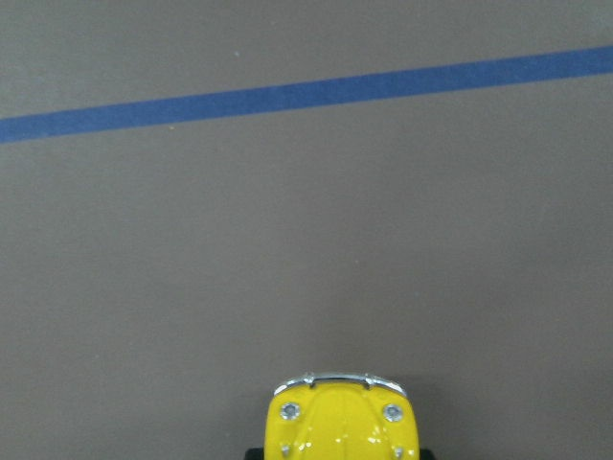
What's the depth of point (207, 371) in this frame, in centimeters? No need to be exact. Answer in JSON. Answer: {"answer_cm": 19}
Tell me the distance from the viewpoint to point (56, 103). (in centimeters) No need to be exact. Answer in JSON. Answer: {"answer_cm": 19}
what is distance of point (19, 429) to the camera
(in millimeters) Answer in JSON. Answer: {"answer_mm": 194}
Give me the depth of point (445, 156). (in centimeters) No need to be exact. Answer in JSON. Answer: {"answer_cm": 18}
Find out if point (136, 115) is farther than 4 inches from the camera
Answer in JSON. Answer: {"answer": true}
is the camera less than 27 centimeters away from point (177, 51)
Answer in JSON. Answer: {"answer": true}
